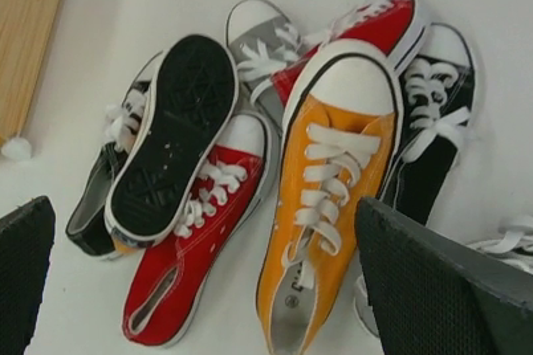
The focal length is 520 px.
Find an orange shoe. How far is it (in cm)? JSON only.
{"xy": [345, 106], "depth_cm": 37.1}
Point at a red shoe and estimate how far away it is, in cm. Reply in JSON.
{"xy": [232, 183], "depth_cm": 48.6}
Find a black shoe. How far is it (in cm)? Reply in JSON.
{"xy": [191, 103], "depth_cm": 51.4}
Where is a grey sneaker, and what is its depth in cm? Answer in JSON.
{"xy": [261, 40], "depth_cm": 56.5}
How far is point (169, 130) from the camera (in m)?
0.494
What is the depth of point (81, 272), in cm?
54.6
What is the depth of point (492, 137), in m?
0.489
